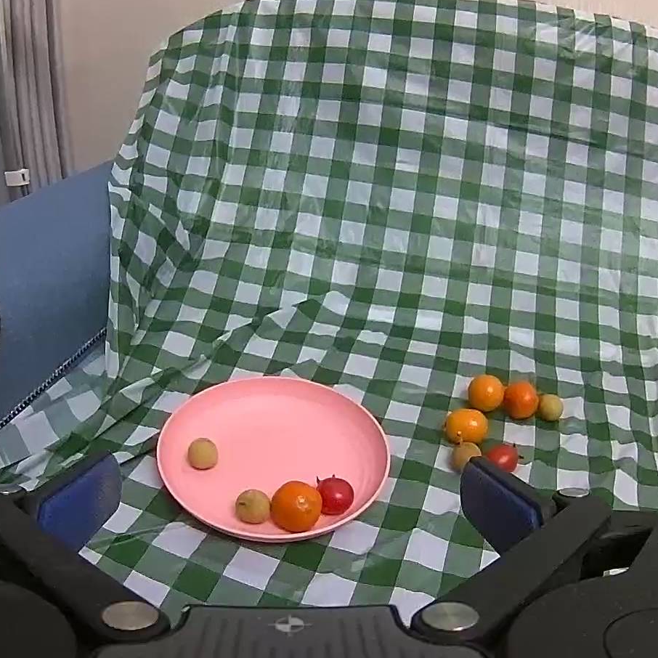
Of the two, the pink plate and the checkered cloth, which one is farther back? the checkered cloth
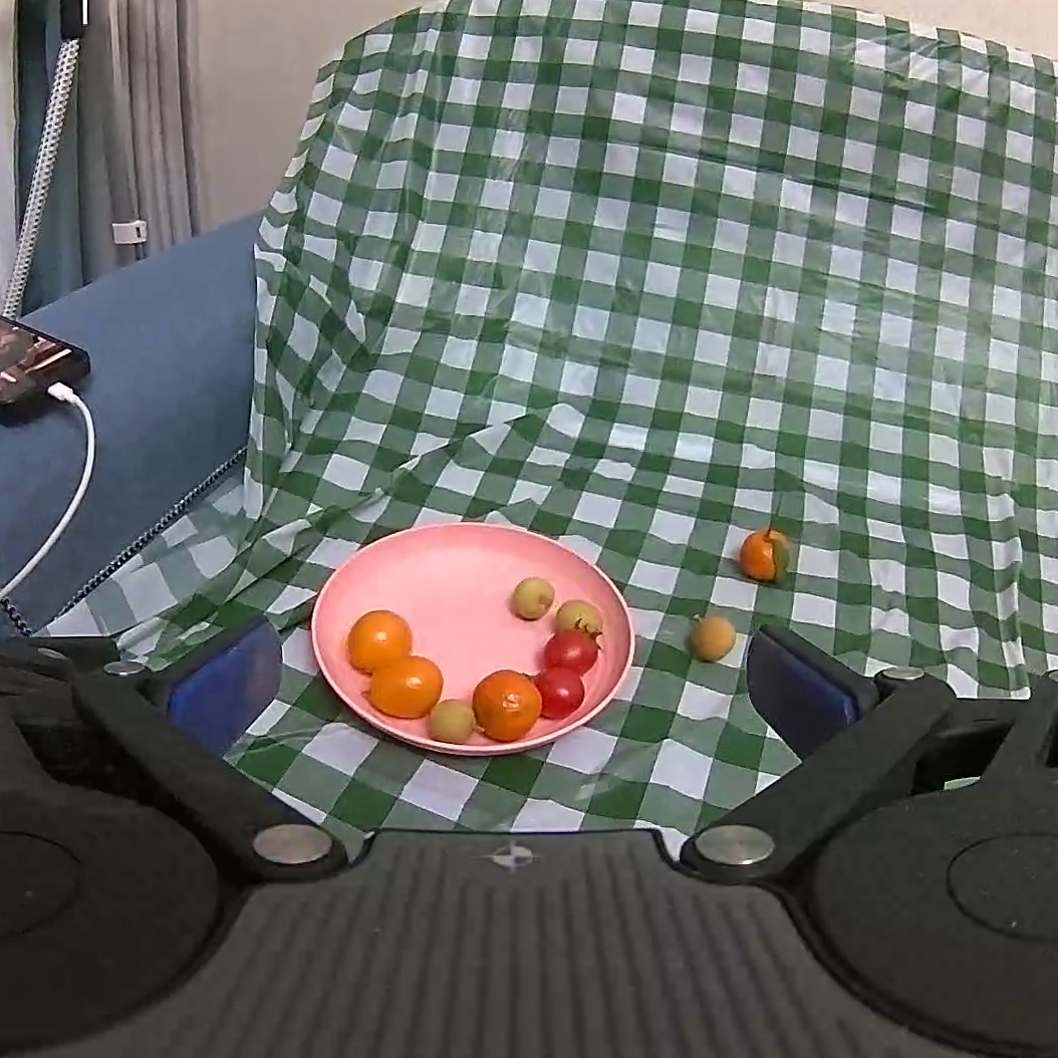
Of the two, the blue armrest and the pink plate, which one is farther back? the pink plate
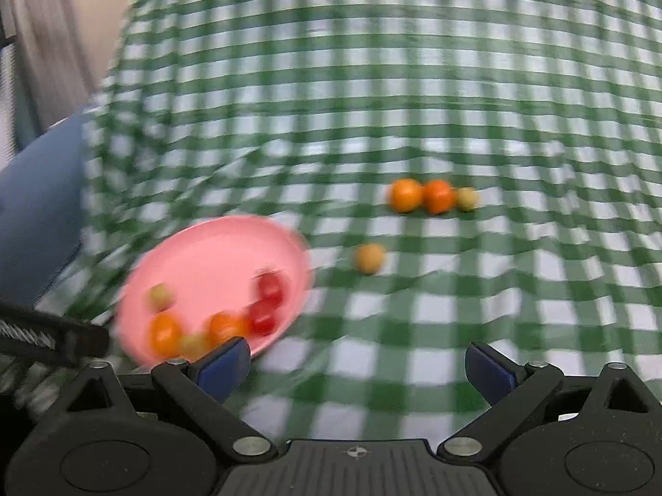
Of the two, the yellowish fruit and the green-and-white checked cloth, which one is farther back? the green-and-white checked cloth
